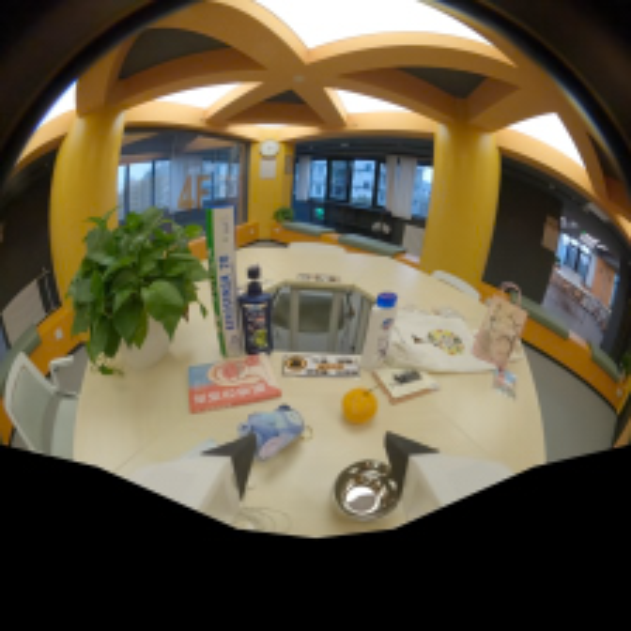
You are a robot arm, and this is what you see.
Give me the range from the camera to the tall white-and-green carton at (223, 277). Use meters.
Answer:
about 0.527 m
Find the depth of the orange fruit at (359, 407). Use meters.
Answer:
about 0.453 m
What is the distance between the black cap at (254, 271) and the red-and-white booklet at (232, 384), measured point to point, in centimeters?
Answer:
about 26.5 cm
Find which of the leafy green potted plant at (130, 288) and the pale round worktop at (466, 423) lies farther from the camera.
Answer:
the pale round worktop
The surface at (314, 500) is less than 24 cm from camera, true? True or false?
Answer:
false
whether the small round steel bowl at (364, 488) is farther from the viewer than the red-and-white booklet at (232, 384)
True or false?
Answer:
false
